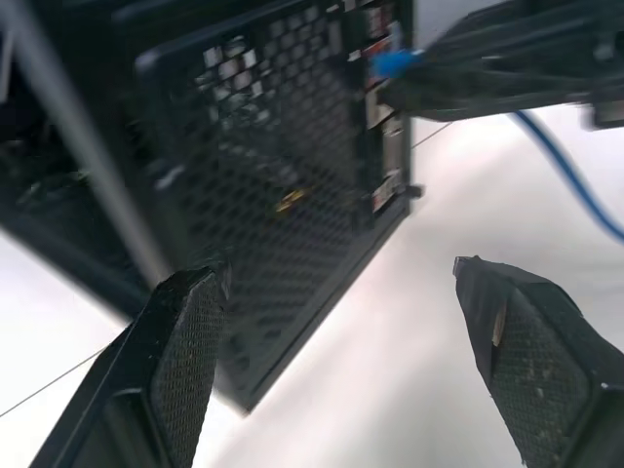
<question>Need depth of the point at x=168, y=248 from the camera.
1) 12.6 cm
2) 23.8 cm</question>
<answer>1) 12.6 cm</answer>
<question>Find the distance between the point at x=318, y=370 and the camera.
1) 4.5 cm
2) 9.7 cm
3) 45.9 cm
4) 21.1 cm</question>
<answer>4) 21.1 cm</answer>
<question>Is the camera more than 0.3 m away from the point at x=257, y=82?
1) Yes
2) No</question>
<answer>2) No</answer>
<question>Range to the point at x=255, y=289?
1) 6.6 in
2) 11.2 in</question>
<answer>1) 6.6 in</answer>
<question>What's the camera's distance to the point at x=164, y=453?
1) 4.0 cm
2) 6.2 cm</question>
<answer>2) 6.2 cm</answer>
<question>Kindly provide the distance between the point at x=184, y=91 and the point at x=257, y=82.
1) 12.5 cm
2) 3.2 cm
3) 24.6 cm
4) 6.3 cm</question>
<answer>2) 3.2 cm</answer>
